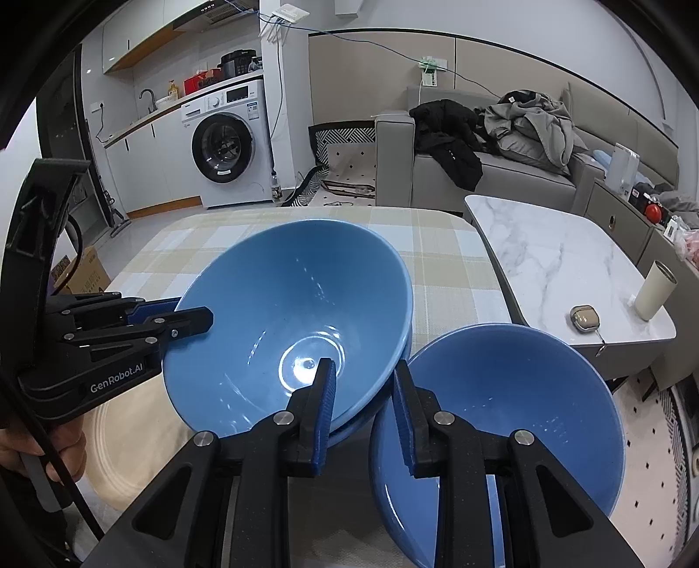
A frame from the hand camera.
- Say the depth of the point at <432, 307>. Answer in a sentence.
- Looking through the camera, the point at <432, 307> is about 32.6 cm away.
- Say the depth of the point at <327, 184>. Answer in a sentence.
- Looking through the camera, the point at <327, 184> is about 196.3 cm away.
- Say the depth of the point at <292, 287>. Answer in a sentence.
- Looking through the camera, the point at <292, 287> is about 24.8 cm away.
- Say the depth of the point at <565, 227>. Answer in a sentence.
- Looking through the camera, the point at <565, 227> is about 71.5 cm away.
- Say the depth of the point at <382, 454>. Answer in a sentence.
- Looking through the camera, the point at <382, 454> is about 12.2 cm away.
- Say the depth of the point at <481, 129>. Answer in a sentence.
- Looking through the camera, the point at <481, 129> is about 137.0 cm away.
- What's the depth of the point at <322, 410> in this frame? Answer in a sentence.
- The range from the camera to the point at <322, 410> is 8.5 cm.
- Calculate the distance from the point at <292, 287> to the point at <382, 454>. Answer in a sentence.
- The straight-line distance between the point at <292, 287> and the point at <382, 454> is 17.4 cm.
